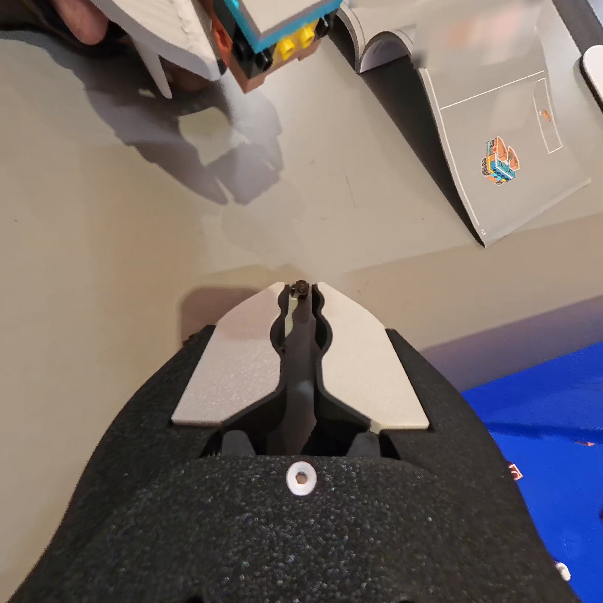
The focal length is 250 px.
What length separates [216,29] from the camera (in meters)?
0.070

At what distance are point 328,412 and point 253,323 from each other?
0.140 feet

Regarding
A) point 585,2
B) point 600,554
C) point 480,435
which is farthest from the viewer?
point 585,2

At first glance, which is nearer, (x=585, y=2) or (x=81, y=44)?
(x=81, y=44)

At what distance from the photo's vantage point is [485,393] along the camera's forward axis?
0.447 feet

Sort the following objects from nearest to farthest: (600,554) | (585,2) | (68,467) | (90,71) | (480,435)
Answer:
1. (480,435)
2. (68,467)
3. (600,554)
4. (90,71)
5. (585,2)

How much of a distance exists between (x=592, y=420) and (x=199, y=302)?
0.535 ft

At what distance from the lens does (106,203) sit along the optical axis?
0.152 m

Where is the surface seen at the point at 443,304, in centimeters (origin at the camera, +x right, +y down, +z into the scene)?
(9.4, 0.2, 16.8)

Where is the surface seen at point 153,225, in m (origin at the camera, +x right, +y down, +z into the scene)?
(-0.089, -0.046, 0.153)

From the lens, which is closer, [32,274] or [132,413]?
[132,413]

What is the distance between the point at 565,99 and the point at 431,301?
0.245m

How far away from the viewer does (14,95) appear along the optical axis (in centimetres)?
15.8

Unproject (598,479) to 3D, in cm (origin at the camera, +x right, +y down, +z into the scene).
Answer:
(17.8, 10.7, 15.2)

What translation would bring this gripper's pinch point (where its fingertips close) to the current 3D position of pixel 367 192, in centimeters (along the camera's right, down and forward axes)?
(4.7, -6.9, 3.5)

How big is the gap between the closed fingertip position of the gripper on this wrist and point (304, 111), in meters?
0.139

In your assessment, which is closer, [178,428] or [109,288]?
[178,428]

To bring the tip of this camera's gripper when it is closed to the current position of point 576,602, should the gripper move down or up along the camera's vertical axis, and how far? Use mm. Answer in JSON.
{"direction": "down", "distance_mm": 56}

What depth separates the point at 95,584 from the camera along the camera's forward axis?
3.8cm

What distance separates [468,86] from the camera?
0.175 m

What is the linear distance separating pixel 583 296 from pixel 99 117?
0.355 m

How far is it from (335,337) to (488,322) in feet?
0.450

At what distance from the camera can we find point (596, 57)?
240 millimetres

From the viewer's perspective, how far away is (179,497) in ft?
0.154

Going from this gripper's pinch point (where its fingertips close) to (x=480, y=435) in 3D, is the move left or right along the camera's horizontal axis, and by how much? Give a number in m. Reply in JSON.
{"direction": "right", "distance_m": 0.044}

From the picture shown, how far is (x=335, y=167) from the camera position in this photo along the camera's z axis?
0.180 meters

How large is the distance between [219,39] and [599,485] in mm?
285
